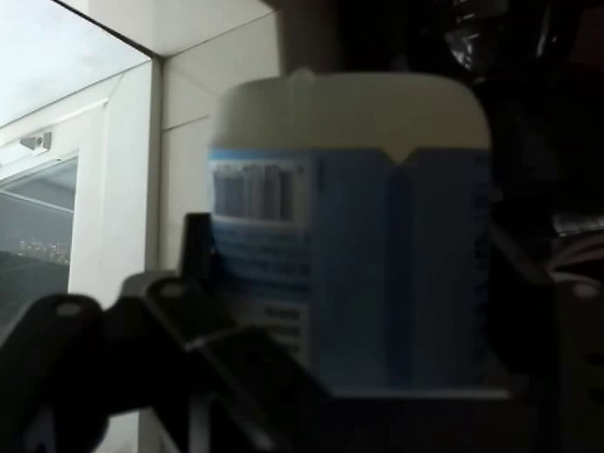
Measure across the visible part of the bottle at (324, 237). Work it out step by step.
Physical size ≈ 5.6 cm
Endpoints: (216, 244), (484, 228)
Size in pixels = √((484 - 216)² + (244 - 228)²) = 268 px
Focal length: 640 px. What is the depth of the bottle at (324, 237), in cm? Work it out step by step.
Depth = focal length × physical size / size in pixels = 640 × 5.6 / 268 = 13.4 cm
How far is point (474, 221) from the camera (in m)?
0.130
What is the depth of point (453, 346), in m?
0.128
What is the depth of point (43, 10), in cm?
47.9
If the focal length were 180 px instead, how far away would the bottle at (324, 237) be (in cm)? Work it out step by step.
Depth = focal length × physical size / size in pixels = 180 × 5.6 / 268 = 3.8 cm
